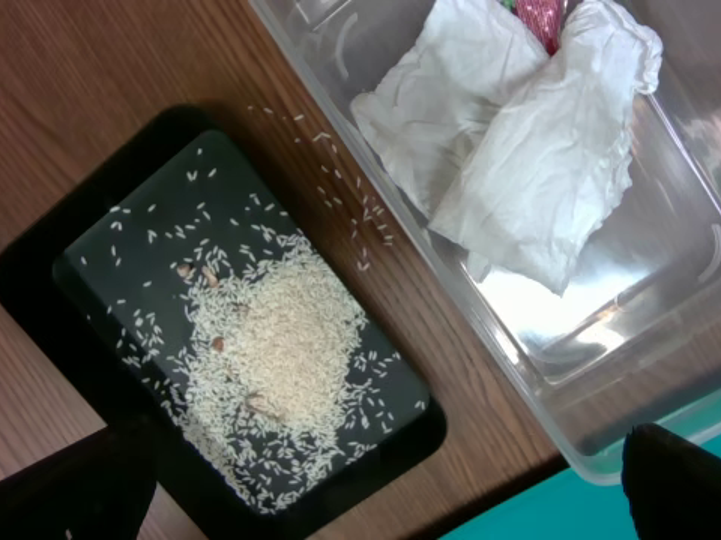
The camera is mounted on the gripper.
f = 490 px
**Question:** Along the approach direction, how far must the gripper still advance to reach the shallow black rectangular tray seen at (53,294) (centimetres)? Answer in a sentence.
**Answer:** The approach-axis offset between the TCP and the shallow black rectangular tray seen at (53,294) is 22.9 cm.

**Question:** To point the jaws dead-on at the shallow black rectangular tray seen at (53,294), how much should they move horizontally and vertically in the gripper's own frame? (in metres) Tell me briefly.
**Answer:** The gripper should go 0.241 m left and 0.094 m down.

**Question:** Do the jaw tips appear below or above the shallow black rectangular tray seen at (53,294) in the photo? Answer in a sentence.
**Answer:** The jaw tips appear below the shallow black rectangular tray seen at (53,294) in the photo.

